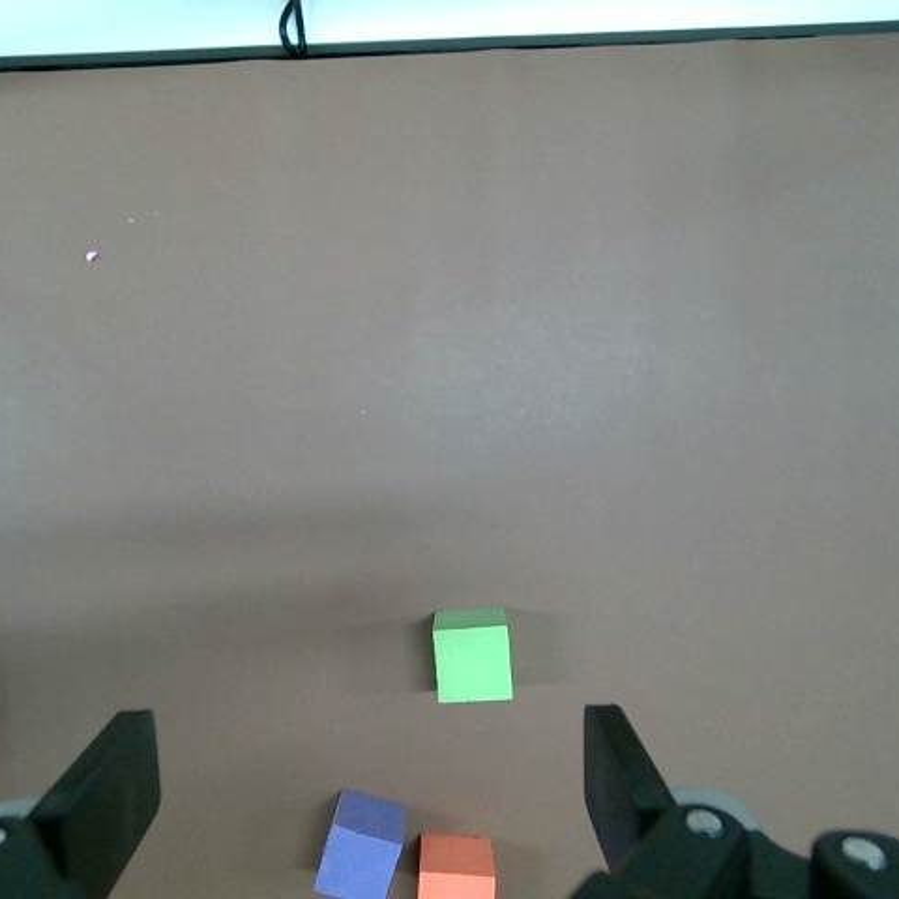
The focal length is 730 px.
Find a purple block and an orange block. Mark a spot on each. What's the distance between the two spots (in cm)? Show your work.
Purple block: pixel (364, 847), depth ≈ 58.2 cm
Orange block: pixel (456, 862), depth ≈ 60.4 cm
Offset in the image plane ≈ 7.9 cm
Depth offset = 60.4 - 58.2 = 2.2 cm
Total distance = sqrt(offset in the image plane^2 + depth offset^2) = sqrt(7.9^2 + 2.2^2) = 8.2 cm
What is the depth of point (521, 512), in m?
0.629
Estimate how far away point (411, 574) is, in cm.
63.1
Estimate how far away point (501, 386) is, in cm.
62.6
